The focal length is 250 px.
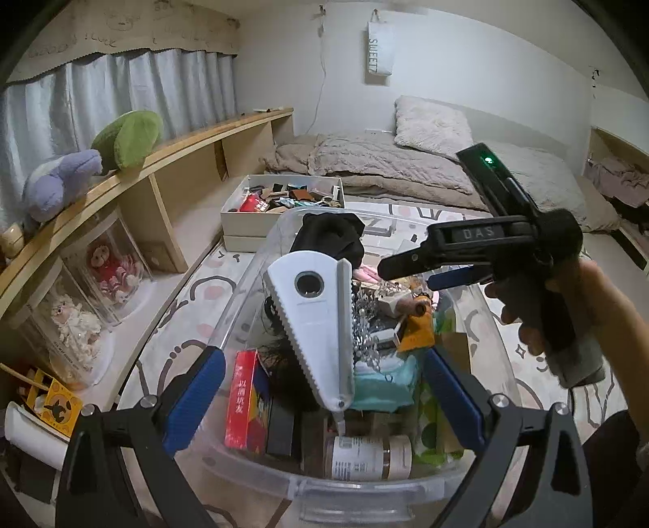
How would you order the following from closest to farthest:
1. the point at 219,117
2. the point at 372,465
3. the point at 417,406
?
the point at 372,465, the point at 417,406, the point at 219,117

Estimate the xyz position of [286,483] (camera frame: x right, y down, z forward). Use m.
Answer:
(-0.022, 0.124, 0.113)

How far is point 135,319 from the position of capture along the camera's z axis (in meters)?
0.423

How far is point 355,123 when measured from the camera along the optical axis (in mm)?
1142

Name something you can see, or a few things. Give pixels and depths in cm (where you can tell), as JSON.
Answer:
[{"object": "white wedge-shaped comb", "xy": [314, 320], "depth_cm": 23.8}, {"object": "clear container", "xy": [364, 493]}]

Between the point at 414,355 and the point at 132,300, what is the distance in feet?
1.846

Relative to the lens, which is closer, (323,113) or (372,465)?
(372,465)

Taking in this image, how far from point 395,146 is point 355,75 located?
49.0 cm

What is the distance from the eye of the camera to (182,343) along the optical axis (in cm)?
40.0

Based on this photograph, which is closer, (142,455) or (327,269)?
(142,455)

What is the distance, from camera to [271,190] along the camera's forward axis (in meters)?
0.743

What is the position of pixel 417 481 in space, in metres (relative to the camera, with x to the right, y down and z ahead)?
(0.061, 0.129, 0.111)

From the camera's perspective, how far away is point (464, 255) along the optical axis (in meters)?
0.142

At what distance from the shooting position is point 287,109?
1.072 m

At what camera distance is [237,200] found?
65.7 cm

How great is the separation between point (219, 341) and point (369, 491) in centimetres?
16.4

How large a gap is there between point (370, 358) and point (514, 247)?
17.1 centimetres

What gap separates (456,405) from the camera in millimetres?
78
